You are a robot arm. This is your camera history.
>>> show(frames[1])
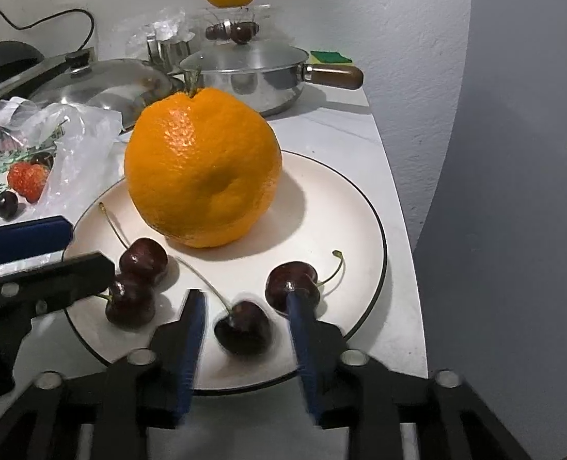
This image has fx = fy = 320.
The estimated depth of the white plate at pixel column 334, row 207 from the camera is eight inches.
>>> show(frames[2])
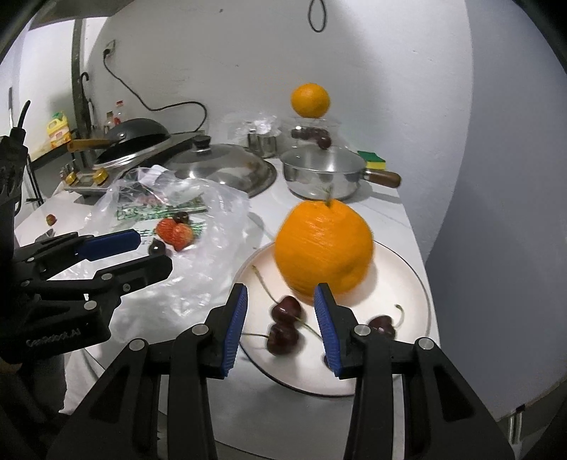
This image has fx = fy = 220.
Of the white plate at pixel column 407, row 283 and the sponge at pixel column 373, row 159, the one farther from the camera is the sponge.
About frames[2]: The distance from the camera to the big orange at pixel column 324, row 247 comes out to six inches.
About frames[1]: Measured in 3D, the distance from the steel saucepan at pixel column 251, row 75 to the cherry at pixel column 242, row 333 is eleven inches.
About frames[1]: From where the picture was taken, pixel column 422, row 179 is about twenty-nine inches away.
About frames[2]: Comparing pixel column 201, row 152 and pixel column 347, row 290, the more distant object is pixel column 201, row 152.
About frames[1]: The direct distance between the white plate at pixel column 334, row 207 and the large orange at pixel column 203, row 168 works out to four inches.
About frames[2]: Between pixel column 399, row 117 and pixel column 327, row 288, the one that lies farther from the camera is pixel column 399, row 117.
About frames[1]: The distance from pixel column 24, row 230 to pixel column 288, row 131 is eleven inches.
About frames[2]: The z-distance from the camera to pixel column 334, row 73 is nineteen inches.
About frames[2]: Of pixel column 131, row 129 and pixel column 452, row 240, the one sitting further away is pixel column 131, row 129.
